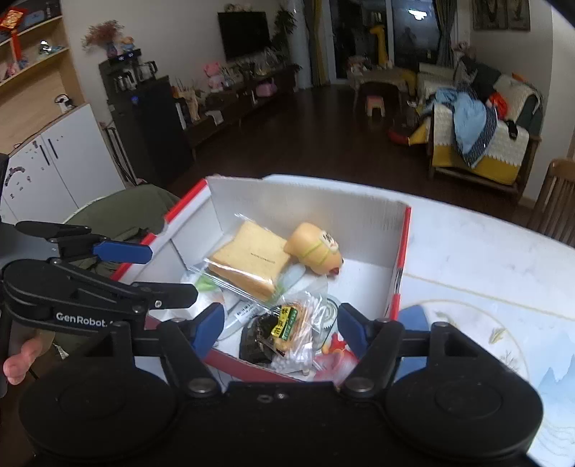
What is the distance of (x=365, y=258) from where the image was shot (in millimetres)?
354

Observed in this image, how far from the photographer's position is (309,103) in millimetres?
3296

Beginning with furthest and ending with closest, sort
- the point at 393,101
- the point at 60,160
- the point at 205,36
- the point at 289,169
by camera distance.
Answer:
1. the point at 393,101
2. the point at 205,36
3. the point at 289,169
4. the point at 60,160

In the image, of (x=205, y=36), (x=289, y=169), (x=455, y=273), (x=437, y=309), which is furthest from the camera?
(x=205, y=36)

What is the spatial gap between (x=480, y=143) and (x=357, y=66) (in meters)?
2.365

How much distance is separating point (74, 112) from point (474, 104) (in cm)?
253.6

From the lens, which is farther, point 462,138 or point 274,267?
point 462,138

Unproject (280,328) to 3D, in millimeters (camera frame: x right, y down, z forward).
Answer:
(-2, 80, 251)

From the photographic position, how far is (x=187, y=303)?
183 mm

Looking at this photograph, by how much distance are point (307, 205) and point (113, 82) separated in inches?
86.11

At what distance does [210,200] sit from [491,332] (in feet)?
1.443

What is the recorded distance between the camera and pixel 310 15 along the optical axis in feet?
10.419

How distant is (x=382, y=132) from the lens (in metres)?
2.386

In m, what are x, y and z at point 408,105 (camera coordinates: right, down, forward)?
(1.230, -1.375, 2.155)

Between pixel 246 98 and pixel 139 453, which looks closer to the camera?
pixel 139 453

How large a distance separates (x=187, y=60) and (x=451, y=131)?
253.7 cm

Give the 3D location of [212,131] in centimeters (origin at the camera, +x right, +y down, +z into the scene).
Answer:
(-70.1, -114.6, 246.9)

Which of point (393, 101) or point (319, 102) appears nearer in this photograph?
point (393, 101)

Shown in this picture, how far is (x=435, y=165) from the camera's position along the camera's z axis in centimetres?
158.4

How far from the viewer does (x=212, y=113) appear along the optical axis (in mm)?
2384

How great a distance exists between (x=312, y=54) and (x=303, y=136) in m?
2.519

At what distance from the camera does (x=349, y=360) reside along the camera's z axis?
251mm

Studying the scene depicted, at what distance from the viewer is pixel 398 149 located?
2.093 metres
